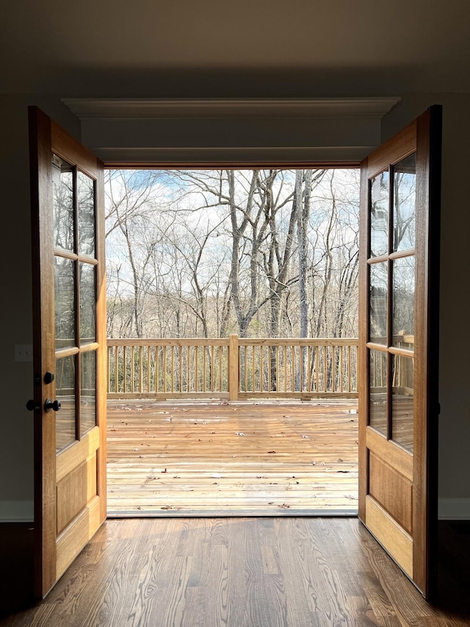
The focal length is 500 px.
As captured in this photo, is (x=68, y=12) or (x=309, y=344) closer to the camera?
(x=68, y=12)

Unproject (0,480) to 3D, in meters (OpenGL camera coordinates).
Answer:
(-1.45, -1.03, -3.09)

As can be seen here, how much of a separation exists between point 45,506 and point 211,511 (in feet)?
4.30

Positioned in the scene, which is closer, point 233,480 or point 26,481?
point 26,481

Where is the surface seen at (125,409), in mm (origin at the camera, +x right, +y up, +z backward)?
(-1398, -1215, -6383)

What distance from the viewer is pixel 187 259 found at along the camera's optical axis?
7.95 m

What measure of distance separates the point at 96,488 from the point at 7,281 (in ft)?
4.47

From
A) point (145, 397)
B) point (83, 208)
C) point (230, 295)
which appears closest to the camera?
point (83, 208)

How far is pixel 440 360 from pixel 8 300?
8.83 feet

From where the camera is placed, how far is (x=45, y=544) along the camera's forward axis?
2.23 m

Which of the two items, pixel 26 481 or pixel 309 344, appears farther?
pixel 309 344

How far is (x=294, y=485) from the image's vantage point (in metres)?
3.77

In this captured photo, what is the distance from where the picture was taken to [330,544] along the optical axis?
2781 millimetres

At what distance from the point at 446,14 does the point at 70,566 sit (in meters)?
3.19

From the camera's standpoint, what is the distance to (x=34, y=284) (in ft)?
7.18

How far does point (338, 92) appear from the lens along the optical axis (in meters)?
2.96

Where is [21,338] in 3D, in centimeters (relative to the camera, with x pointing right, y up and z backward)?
(-132, -15, -311)

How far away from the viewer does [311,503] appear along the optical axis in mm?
3408

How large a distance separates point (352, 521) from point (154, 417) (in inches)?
132

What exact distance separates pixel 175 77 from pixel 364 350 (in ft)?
6.24

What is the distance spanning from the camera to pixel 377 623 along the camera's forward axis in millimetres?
2045

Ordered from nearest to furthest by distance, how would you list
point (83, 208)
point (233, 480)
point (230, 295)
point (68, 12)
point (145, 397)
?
1. point (68, 12)
2. point (83, 208)
3. point (233, 480)
4. point (145, 397)
5. point (230, 295)

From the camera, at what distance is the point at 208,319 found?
322 inches
